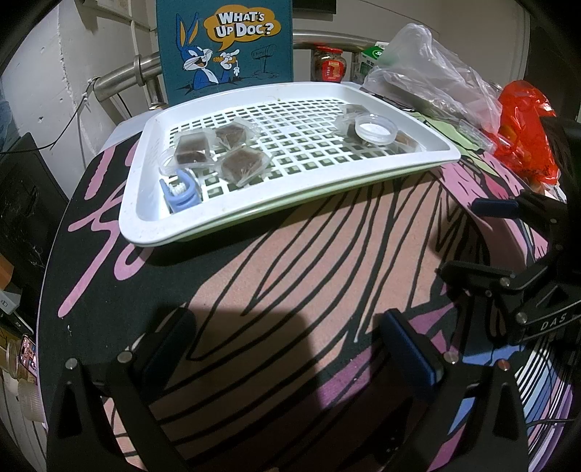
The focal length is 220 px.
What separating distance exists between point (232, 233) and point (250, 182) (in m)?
0.042

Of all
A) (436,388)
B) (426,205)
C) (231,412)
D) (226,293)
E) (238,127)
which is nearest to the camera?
(436,388)

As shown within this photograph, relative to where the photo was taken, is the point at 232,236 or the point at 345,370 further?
the point at 232,236

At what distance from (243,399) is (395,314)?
0.086 metres

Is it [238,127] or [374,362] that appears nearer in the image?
[374,362]

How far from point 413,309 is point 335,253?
62 mm

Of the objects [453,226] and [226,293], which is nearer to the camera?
[226,293]

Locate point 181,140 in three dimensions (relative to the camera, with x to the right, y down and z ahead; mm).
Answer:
(-86, -85, 151)

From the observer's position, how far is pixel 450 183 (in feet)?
0.637

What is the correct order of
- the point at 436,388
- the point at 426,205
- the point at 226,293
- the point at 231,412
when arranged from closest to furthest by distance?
the point at 436,388, the point at 231,412, the point at 226,293, the point at 426,205

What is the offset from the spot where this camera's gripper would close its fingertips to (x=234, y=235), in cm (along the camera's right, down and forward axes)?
(-3.7, -4.2, 1.8)

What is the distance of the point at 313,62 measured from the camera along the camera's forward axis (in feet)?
1.355

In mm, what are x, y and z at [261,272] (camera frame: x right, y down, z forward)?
(-16, 17, 132)

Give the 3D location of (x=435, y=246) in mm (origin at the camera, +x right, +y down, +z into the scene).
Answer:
(113, 1, 144)

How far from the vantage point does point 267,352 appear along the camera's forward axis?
0.104 meters

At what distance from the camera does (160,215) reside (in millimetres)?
144

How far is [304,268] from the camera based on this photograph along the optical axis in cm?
13.4

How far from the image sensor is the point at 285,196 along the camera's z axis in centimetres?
12.0

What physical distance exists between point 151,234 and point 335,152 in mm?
168

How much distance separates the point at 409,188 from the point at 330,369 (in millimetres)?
170

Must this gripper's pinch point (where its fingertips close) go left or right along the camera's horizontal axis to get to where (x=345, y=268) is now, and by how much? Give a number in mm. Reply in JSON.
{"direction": "right", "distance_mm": 36}

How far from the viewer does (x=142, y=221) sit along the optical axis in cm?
10.9

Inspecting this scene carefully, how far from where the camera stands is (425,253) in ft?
0.458

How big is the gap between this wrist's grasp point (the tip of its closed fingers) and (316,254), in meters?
0.036

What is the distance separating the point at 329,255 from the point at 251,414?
0.104 metres

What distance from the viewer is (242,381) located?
0.094 m

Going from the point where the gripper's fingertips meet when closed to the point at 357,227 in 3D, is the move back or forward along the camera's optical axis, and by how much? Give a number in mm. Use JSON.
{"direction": "forward", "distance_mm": 23}
